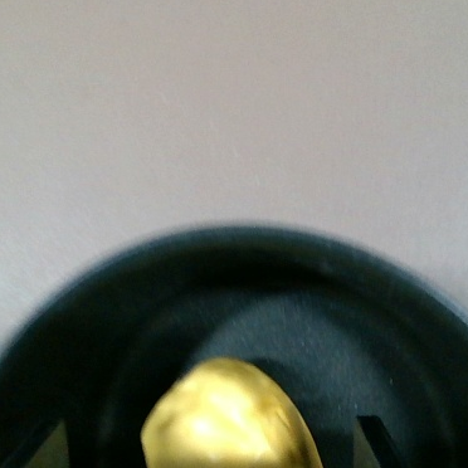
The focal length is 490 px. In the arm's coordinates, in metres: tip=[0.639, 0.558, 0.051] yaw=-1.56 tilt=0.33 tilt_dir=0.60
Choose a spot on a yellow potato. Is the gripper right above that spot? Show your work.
Yellow potato: at (242, 456)
Spot straight below the gripper: (211, 425)
Offset right in the image: about 0.012 m
Offset up in the image: about -0.008 m
Image right, in the arm's axes = (cos(yaw), sin(yaw)) = (cos(-1.56), sin(-1.56)) = (0.011, -1.000)
Image up, in the arm's axes = (-sin(yaw), cos(yaw)) = (1.000, 0.011)
Move = offset right * image right + offset up * image up = 0.012 * (0.011, -1.000) + (-0.008) * (1.000, 0.011) = (-0.008, -0.012) m
New position = tip + move = (0.639, 0.558) + (-0.008, -0.012) = (0.631, 0.546) m
Distance to move = sqrt((-0.008)^2 + (-0.012)^2) = 0.014 m
Lined up (within 0.02 m)? 0.014 < 0.02, so yes
